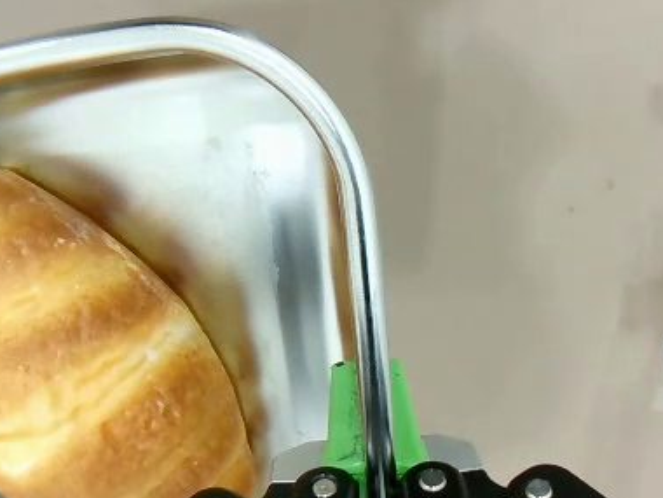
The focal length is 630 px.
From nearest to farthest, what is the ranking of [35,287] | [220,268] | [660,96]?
[35,287] → [220,268] → [660,96]

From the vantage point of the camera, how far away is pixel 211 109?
0.516ft

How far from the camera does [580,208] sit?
0.338 m

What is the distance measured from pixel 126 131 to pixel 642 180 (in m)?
0.285

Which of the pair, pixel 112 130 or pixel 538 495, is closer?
pixel 538 495

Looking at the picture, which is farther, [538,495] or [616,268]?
[616,268]

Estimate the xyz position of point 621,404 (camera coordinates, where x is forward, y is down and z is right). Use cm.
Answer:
(37.2, 10.0, 18.6)

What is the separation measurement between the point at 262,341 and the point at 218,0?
0.720ft

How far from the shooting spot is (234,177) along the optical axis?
0.537ft

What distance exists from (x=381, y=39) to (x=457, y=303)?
0.507 ft

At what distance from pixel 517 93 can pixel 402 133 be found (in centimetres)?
6.6

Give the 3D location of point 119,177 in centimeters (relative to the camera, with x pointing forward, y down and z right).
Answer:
(16.6, -1.9, -5.8)

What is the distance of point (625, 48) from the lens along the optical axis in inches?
12.14

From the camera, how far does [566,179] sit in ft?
1.095

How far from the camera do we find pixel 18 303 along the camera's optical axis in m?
0.152

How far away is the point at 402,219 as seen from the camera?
1.149 feet

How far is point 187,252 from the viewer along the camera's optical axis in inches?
6.79
